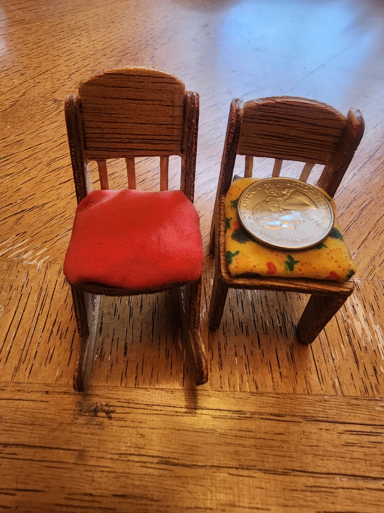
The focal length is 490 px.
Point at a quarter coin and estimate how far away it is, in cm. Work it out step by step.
Position in the image: (285, 213)
Opposite edges: (238, 203), (332, 224)
Apparent size = sqrt((332 - 238)^2 + (224 - 203)^2) = 96 px
Actual size: about 2.5 cm
Depth = focal length * actual size / apparent size = 490 * 2.5 / 96 = 12.8 cm
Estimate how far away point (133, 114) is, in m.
0.122
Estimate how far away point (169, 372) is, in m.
0.135
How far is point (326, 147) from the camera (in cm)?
13.0
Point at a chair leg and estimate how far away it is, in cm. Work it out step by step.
Position in the image: (194, 328)
Opposite edges: (188, 283), (201, 384)
Apparent size = sqrt((201 - 188)^2 + (384 - 283)^2) = 102 px
Actual size: about 2.7 cm
Depth = focal length * actual size / apparent size = 490 * 2.7 / 102 = 13.0 cm
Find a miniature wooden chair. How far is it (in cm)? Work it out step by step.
Position in the image: (118, 214)
Opposite edges: (84, 386), (130, 68)
Apparent size = sqrt((130 - 84)^2 + (386 - 68)^2) = 321 px
Actual size: about 7.9 cm
Depth = focal length * actual size / apparent size = 490 * 7.9 / 321 = 12.1 cm
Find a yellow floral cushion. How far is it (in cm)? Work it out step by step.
Position in the image: (283, 260)
Opposite edges: (226, 231), (355, 271)
Apparent size = sqrt((355 - 226)^2 + (271 - 231)^2) = 135 px
Actual size: about 3.3 cm
Depth = focal length * actual size / apparent size = 490 * 3.3 / 135 = 12.0 cm
